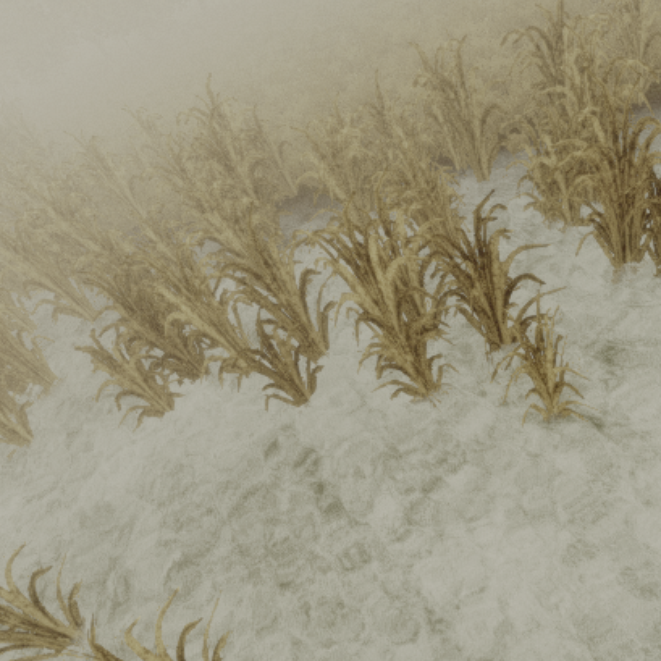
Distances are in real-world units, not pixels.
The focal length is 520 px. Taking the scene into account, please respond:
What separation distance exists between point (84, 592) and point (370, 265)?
3773 mm

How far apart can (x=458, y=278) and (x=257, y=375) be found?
2757 mm

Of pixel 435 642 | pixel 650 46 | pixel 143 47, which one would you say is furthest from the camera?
pixel 143 47

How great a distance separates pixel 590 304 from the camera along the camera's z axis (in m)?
4.64

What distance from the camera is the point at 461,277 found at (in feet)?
13.0

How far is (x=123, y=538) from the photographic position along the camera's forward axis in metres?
5.30

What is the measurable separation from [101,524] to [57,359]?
11.1 ft

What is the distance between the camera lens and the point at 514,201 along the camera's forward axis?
6.01m

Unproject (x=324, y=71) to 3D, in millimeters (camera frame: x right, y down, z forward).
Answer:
(-110, -6081, 11616)

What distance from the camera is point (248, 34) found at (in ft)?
62.4

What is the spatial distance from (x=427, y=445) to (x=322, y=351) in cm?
130

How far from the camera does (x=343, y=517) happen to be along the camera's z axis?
444cm

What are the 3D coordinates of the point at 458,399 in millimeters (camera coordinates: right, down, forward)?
(1179, 607, 4646)

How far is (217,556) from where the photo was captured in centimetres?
474

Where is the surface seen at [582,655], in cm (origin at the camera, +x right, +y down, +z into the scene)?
(155, 194, 318)

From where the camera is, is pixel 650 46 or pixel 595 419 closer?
pixel 595 419

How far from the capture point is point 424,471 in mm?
4371

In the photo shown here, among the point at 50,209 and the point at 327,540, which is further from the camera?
the point at 50,209

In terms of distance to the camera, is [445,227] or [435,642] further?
[445,227]

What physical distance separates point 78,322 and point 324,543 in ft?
19.6

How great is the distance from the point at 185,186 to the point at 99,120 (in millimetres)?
13295

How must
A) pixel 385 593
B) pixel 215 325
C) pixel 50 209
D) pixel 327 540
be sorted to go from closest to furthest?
pixel 385 593
pixel 327 540
pixel 215 325
pixel 50 209

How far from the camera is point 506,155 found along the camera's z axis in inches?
262
